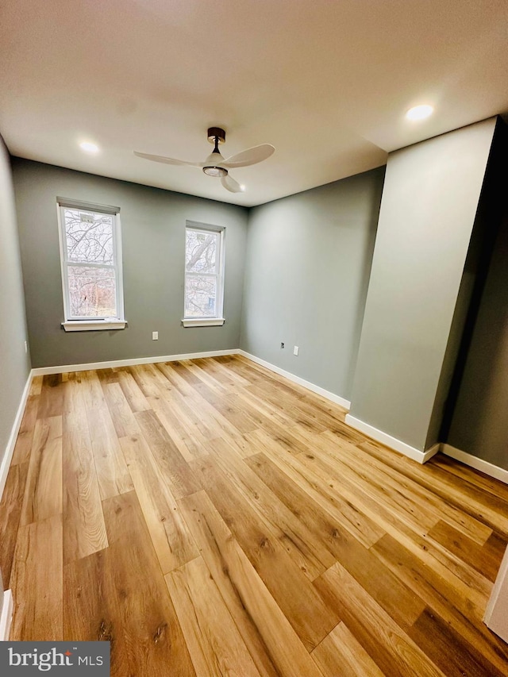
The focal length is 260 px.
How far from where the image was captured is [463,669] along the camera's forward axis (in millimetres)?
949

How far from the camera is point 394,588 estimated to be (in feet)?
3.92

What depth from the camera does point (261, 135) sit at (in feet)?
6.91

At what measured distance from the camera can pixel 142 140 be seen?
2.29m

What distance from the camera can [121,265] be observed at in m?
3.56

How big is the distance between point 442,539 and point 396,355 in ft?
4.10

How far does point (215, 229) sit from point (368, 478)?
3.91 metres

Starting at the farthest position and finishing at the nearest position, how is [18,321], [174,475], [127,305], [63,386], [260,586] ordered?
[127,305]
[63,386]
[18,321]
[174,475]
[260,586]

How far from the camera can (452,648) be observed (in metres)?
1.00

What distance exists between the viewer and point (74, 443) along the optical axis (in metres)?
2.07

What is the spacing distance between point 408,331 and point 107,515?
2413 millimetres

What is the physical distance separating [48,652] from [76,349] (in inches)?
125

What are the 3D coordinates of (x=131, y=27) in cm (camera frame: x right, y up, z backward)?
(-58, 147, -124)

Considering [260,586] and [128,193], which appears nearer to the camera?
[260,586]

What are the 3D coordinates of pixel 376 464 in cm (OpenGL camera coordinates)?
(96, -98, -205)

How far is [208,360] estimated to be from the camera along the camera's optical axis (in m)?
4.36

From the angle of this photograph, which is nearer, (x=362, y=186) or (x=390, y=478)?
(x=390, y=478)

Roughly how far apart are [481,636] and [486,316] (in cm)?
189

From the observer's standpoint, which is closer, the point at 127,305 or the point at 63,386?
the point at 63,386

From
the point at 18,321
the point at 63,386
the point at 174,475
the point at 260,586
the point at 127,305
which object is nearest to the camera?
the point at 260,586

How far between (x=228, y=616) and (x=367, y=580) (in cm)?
65

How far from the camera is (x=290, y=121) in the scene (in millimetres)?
1889

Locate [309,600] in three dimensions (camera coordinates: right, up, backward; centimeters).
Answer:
(24, -112, -112)
